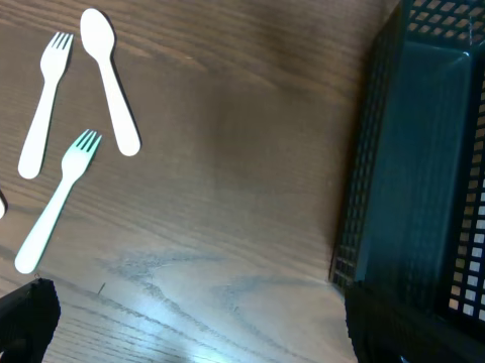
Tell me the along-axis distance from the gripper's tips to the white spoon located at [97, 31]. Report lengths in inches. 12.1 inches
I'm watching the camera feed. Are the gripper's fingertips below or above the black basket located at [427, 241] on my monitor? Below
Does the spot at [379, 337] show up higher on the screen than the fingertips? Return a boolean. False
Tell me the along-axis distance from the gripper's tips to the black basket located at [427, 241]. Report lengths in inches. 7.3 inches
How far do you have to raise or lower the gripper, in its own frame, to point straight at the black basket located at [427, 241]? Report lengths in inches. 4.6 inches down
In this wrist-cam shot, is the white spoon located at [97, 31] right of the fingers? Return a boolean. False
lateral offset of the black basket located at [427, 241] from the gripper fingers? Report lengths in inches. 8.8 inches right
